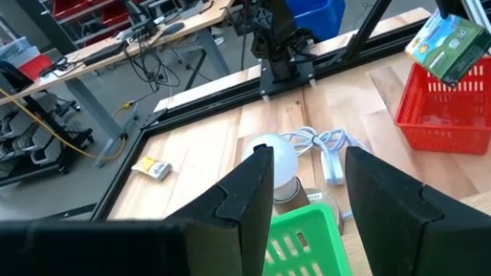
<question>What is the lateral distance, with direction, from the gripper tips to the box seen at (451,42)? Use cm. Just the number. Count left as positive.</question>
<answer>-19.5</answer>
